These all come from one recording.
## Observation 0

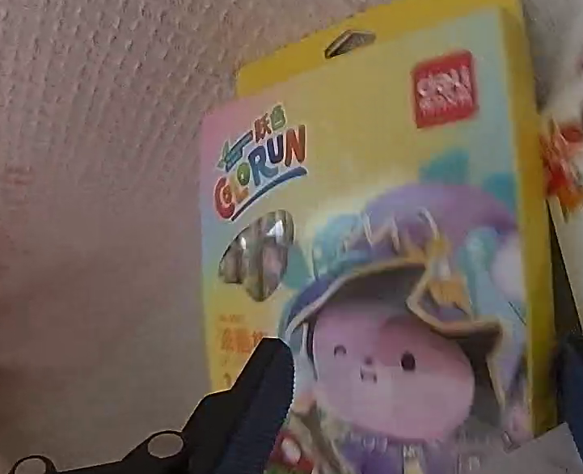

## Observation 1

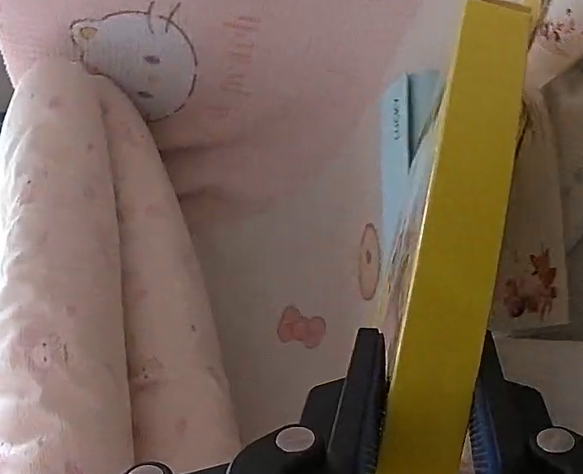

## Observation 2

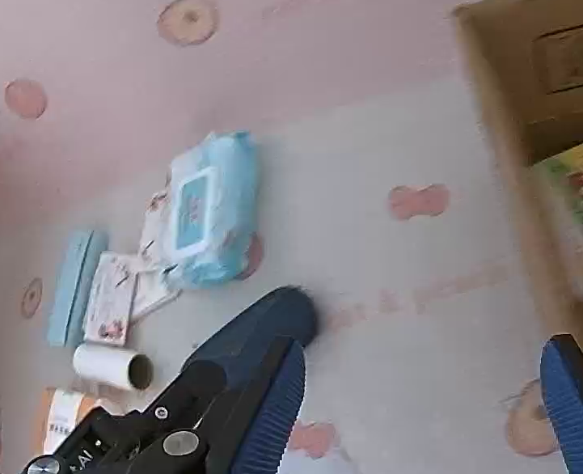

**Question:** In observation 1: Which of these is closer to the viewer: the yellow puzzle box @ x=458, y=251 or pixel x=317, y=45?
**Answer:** The yellow puzzle box @ x=458, y=251

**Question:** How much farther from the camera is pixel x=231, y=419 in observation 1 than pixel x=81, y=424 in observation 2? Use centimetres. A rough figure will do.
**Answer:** 30 centimeters

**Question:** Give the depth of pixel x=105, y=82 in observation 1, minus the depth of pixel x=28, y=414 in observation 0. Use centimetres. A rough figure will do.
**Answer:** 14 centimeters

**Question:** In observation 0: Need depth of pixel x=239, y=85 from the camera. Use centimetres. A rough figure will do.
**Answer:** About 15 centimeters

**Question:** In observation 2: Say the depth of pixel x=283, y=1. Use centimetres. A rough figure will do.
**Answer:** About 49 centimeters

